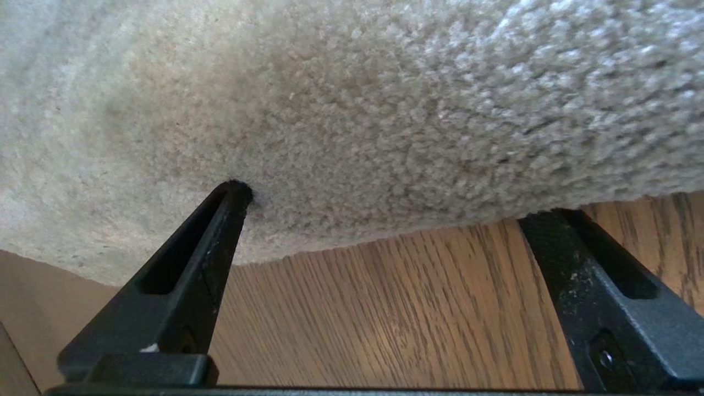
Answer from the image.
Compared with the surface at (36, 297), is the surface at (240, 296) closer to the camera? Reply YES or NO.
YES

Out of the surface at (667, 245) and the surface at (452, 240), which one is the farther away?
the surface at (452, 240)

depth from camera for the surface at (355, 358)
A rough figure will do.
17cm

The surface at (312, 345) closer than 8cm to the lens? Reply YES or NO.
NO

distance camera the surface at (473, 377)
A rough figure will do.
14cm

